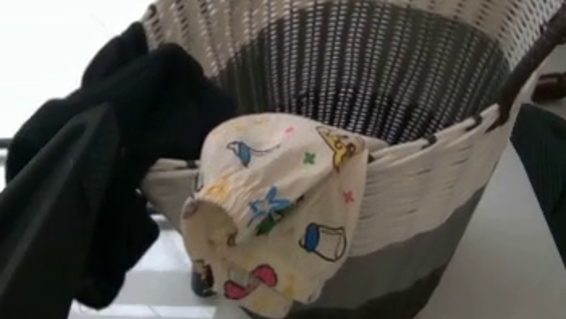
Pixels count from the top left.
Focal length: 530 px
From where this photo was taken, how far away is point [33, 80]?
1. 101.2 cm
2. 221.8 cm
1
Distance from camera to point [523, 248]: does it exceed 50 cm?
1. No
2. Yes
2
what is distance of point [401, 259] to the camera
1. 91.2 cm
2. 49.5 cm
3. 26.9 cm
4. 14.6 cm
2
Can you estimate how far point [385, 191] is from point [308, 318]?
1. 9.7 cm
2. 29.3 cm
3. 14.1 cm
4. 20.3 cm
2
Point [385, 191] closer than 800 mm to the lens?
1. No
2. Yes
2
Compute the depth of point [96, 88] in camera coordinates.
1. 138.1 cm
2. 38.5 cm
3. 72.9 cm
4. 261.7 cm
2
